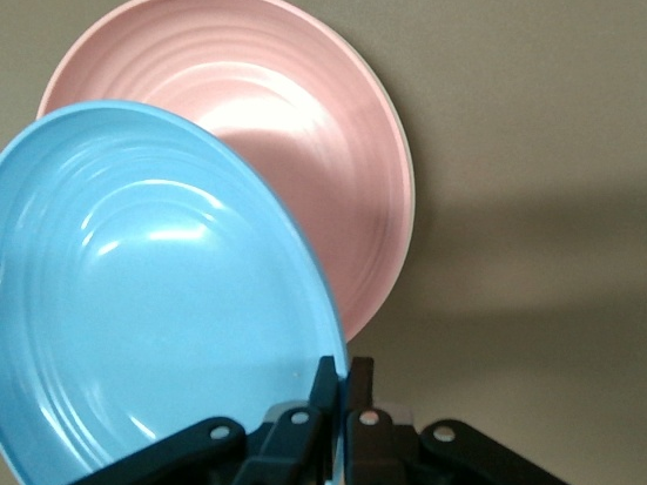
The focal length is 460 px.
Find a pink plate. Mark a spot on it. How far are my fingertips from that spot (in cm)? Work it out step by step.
Where the fingertips would meet: pixel (348, 385), depth ≈ 16.4 cm
Pink plate: pixel (305, 161), depth ≈ 24.5 cm
Ahead = object depth - fingertip depth = 24.5 - 16.4 = 8.1 cm
Right of the fingertips ≈ -2.8 cm
Down from the fingertips ≈ -9.1 cm
Distance = √(ahead² + right² + down²) = √(8.1² + (-2.8)² + (-9.1)²) = 12.5 cm
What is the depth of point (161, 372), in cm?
17.1
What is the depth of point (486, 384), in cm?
25.6
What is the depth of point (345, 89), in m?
0.224
